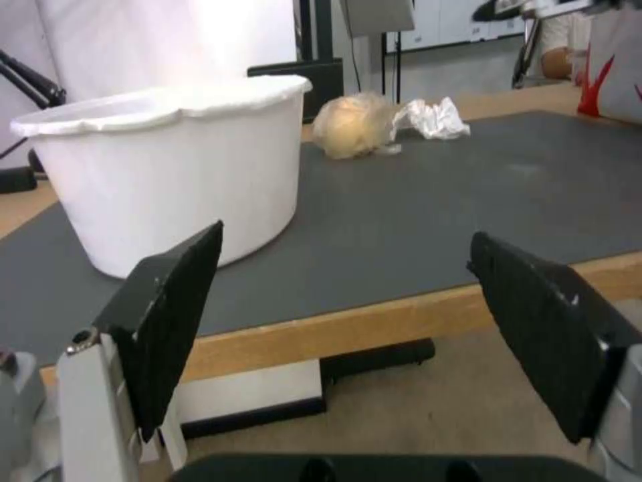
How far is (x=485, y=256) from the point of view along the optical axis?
0.374 ft

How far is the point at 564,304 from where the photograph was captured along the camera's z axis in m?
0.081

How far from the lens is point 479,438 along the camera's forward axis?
1.015 metres

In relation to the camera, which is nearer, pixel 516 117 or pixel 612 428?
pixel 612 428

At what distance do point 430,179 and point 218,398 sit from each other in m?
0.961

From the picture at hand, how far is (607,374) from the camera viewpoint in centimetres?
7.2

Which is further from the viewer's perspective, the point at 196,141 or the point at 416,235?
the point at 416,235

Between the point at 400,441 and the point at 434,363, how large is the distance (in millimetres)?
321

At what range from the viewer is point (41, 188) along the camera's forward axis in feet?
1.588

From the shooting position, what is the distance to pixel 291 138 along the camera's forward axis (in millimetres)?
264

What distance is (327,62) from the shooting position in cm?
68.4

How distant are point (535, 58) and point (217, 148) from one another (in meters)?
2.487

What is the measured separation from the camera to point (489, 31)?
9.369 feet

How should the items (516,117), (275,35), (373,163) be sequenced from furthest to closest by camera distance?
(275,35) → (516,117) → (373,163)

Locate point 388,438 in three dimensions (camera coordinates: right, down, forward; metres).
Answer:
(0.221, 0.472, 1.043)

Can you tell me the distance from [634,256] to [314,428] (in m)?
1.006

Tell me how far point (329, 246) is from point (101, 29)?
76.3 centimetres

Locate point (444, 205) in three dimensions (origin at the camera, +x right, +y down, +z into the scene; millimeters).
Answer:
(119, -27, 311)

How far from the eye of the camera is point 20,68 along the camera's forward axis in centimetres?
56.8

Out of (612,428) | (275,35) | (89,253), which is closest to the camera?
(612,428)

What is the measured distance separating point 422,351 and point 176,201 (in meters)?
1.216

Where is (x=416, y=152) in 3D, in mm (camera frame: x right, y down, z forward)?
(133, -93, 447)
